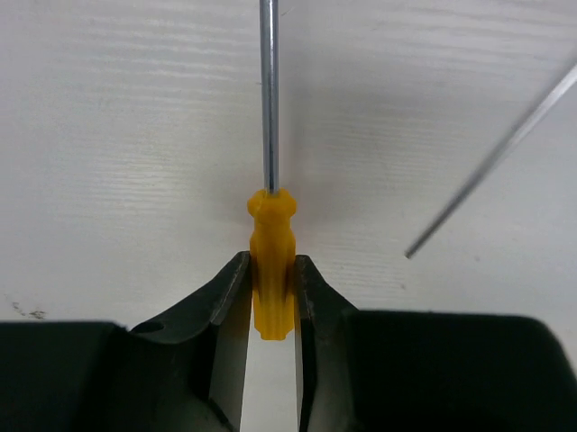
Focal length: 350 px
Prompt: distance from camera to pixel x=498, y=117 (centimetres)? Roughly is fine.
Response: It's about 13 cm away.

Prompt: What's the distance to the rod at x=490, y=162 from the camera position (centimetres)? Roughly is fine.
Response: Close to 14 cm.

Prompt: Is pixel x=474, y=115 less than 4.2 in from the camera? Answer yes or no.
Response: No.

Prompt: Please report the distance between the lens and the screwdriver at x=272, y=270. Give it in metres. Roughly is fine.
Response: Maybe 0.13 m.

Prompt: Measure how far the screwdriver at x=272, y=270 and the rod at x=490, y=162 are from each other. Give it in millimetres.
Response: Around 99 mm, point to point.

